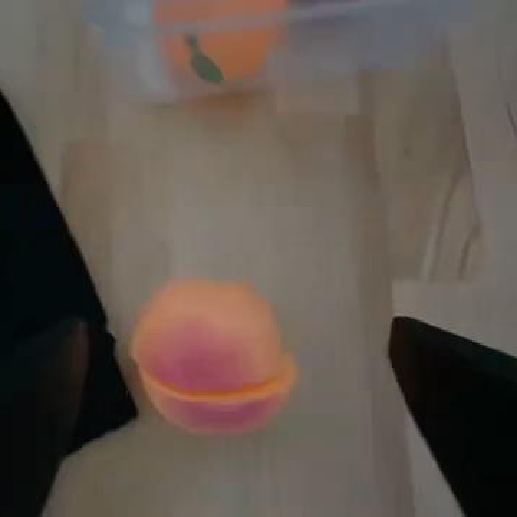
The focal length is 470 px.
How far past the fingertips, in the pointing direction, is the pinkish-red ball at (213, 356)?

About 0.035 m, forward only.

